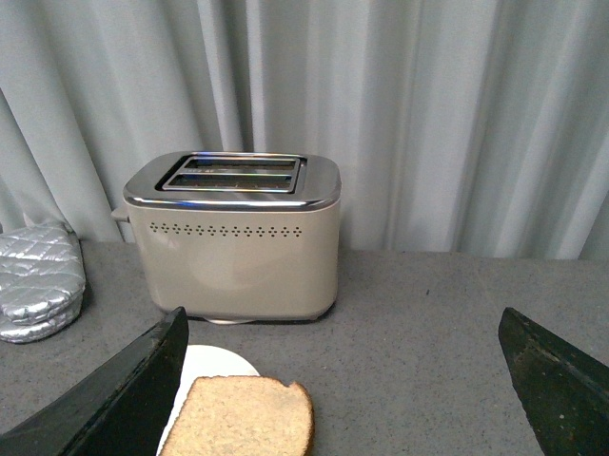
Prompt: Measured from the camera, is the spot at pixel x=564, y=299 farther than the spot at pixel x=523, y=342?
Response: yes

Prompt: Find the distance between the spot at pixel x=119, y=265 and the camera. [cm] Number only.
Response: 60.9

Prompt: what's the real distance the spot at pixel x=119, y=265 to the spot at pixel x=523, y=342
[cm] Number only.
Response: 62.9

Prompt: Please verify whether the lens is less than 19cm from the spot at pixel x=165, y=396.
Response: yes

